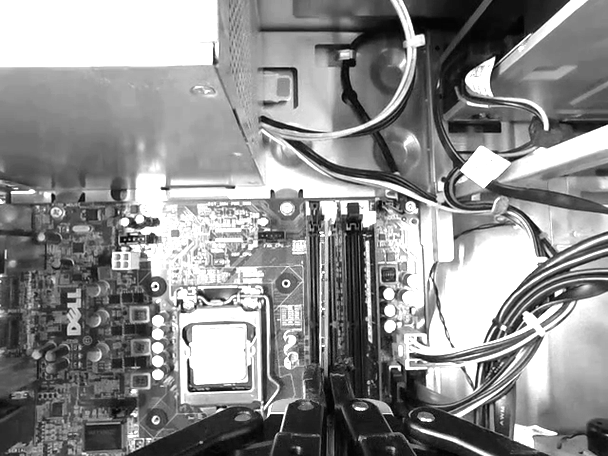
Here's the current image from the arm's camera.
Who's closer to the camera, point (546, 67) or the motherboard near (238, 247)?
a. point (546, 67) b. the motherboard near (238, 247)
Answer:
a. point (546, 67)
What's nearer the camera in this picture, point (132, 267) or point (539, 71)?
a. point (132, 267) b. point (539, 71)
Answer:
b. point (539, 71)
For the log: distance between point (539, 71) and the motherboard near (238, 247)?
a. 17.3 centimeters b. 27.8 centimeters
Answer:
a. 17.3 centimeters
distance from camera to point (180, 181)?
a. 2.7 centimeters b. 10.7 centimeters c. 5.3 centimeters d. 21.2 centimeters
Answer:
d. 21.2 centimeters
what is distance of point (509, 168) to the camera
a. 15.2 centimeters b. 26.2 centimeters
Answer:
a. 15.2 centimeters
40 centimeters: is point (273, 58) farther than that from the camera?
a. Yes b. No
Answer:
b. No
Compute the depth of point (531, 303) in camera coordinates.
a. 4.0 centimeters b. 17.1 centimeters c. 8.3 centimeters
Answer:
b. 17.1 centimeters
